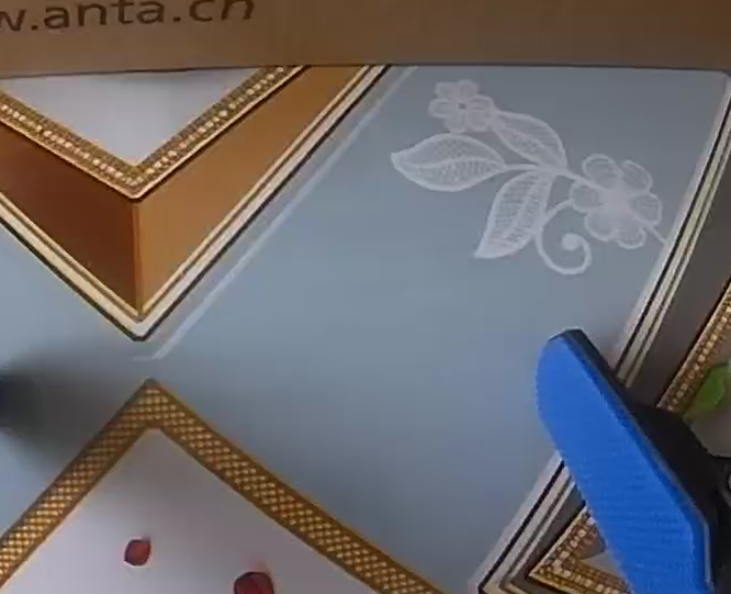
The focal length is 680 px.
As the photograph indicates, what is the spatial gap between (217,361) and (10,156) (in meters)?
0.063

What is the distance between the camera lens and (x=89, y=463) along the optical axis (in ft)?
0.361

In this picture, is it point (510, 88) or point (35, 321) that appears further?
point (510, 88)

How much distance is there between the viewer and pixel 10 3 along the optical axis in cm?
10.6

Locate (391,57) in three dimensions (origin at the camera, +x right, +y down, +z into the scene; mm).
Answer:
(6, -51, 138)

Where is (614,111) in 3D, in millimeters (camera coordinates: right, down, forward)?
(59, -40, 146)

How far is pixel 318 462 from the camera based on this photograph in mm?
116

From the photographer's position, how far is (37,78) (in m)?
0.131

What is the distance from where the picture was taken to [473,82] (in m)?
0.143

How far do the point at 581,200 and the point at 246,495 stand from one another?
88 mm

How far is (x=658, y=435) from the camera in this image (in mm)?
87

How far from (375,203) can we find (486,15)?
0.044 m

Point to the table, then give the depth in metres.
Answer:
(311,254), 0.127 metres

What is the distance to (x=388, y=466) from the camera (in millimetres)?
117

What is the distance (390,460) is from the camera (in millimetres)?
117

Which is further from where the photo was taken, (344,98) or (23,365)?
(344,98)

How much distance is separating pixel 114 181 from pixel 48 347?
0.036 m
